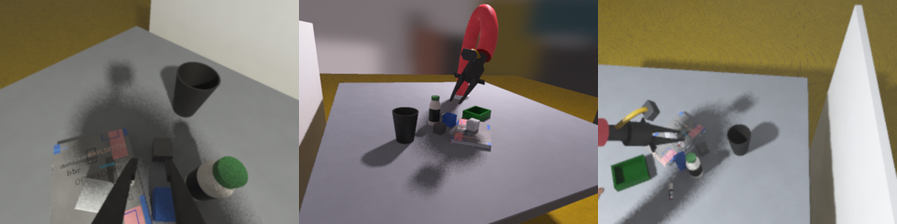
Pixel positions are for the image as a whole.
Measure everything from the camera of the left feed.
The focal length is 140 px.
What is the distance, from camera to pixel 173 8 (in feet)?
1.69

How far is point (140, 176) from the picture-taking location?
0.748ft

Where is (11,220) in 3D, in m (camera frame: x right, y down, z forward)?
(-0.186, 0.146, 0.185)

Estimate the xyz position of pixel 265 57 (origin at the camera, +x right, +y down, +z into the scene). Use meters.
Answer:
(0.363, -0.170, 0.432)

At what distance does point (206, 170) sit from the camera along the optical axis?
0.518 ft

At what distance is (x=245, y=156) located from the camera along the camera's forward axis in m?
0.26

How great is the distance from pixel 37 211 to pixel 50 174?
48 mm

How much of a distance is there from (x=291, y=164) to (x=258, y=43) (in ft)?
1.16

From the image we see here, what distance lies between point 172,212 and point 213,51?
53.7 cm

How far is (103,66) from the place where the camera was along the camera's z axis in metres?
0.39

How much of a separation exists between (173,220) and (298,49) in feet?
1.73

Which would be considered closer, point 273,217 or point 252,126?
point 273,217

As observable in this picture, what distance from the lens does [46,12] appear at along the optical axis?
1905 millimetres

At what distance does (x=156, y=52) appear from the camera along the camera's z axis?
448 millimetres

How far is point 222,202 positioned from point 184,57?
15.19 inches

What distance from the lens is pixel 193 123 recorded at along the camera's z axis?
29.7 cm

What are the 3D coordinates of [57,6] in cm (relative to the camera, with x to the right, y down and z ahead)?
(-132.9, -151.2, 204.2)

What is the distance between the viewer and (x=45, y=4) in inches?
80.76

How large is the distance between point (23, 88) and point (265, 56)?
2.192 feet
